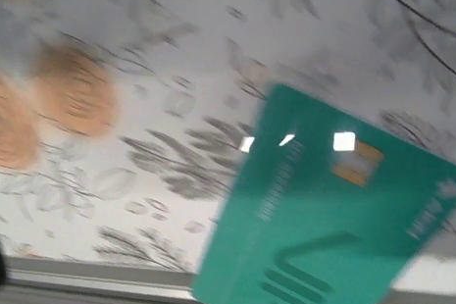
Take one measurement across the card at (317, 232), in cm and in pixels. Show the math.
Actual span ≈ 5.2 cm
Edge pixels: (231, 191), (400, 271)
Span in the image = √((400 - 231)² + (271 - 191)²) = 187 px
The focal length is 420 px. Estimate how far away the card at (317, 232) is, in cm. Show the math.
Depth = focal length × actual span / span in the image = 420 × 5.2 / 187 = 11.7 cm
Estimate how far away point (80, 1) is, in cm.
10.9
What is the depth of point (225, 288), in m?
0.145
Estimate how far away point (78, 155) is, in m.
0.137
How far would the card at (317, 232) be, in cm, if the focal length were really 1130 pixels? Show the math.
Depth = focal length × actual span / span in the image = 1130 × 5.2 / 187 = 31.4 cm
